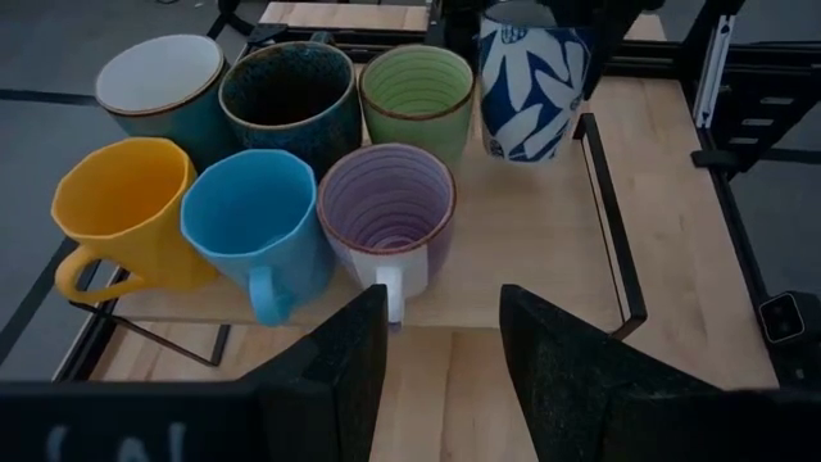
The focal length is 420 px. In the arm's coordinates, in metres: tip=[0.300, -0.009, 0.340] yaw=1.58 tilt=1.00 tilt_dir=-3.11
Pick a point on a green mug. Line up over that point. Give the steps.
Green mug: pixel (413, 93)
Going straight down, the gripper lands: below the image
Gap right in the image ≈ -0.015 m
Gap up in the image ≈ 0.252 m
Image right, in the arm's axes = (cos(yaw), sin(yaw)) = (cos(1.58), sin(1.58)) = (-0.009, 1.000)
Image up, in the arm's axes = (-sin(yaw), cos(yaw)) = (-1.000, -0.009)
Move = gap right × image right + gap up × image up = -0.015 × (-0.009, 1.000) + 0.252 × (-1.000, -0.009) = (-0.252, -0.017) m
New position = tip + move = (0.300, -0.009) + (-0.252, -0.017) = (0.048, -0.026) m
Distance to move = √((-0.252)² + (-0.017)²) = 0.253 m
Lined up to begin with (within 0.02 m)? 0.253 ≥ 0.02, so no
